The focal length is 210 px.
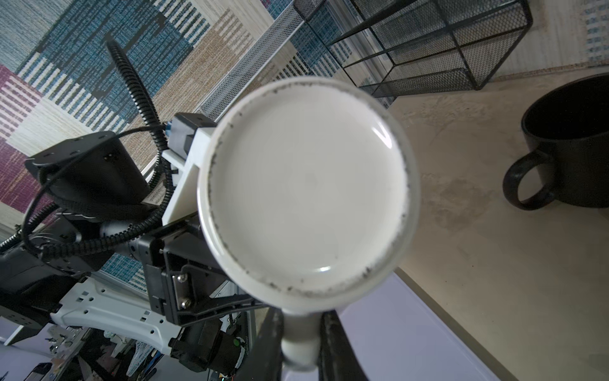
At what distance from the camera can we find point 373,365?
27.7 cm

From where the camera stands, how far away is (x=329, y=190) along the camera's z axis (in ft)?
0.215

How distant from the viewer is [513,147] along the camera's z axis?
1.055 ft

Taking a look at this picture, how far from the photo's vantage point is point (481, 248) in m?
0.272

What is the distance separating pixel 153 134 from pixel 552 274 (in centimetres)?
40.2

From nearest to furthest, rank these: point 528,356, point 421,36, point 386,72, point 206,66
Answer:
point 528,356 < point 421,36 < point 206,66 < point 386,72

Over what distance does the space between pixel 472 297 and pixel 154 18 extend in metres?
0.805

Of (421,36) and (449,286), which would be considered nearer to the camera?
(449,286)

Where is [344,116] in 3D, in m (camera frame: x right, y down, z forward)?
(0.013, -0.020, 0.065)

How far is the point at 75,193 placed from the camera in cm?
17.3

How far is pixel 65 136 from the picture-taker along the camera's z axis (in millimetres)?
536

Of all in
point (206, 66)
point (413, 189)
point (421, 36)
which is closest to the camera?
point (413, 189)

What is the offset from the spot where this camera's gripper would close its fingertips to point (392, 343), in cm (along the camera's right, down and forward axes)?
(12.0, 13.8, 18.2)

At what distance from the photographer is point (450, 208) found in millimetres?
334

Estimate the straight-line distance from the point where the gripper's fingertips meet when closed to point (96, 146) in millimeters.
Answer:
200

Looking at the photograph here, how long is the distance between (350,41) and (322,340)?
2.540 feet

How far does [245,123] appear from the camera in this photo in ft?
0.213

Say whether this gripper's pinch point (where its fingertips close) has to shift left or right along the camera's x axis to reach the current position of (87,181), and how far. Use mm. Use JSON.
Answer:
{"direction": "left", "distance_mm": 172}

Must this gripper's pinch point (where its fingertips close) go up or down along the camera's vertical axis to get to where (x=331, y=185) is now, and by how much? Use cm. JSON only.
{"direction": "up", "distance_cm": 5.1}

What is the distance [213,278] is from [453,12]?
0.580 m

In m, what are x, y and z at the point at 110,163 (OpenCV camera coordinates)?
(-0.162, -0.019, 0.182)

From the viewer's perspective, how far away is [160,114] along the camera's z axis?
58.2 centimetres

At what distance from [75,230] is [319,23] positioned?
2.307 feet

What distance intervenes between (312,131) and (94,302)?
0.510 meters

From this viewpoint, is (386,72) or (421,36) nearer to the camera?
(421,36)

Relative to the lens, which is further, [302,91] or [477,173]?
[477,173]

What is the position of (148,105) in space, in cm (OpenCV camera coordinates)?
(-12.8, -6.5, 18.0)
